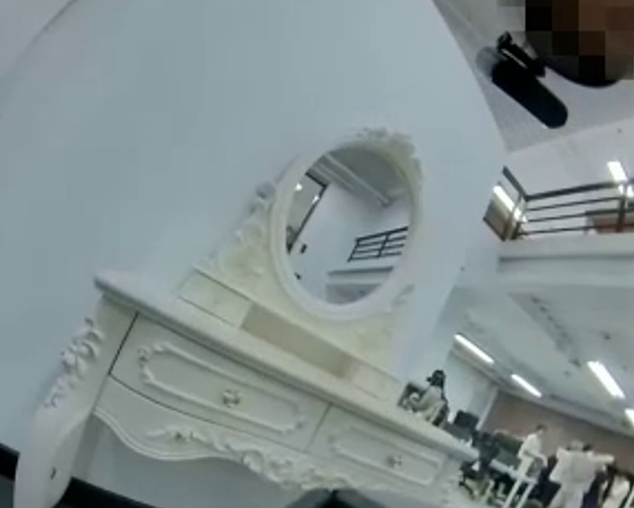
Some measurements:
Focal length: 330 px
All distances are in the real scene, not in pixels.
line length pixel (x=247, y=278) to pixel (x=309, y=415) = 46.0 cm
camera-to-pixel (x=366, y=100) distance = 115.2 cm
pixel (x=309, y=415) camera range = 59.6 cm
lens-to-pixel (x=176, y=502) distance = 81.8 cm
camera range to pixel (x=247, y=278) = 93.9 cm
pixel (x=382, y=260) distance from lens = 116.6 cm
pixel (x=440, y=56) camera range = 132.1 cm
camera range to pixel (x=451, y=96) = 132.5 cm
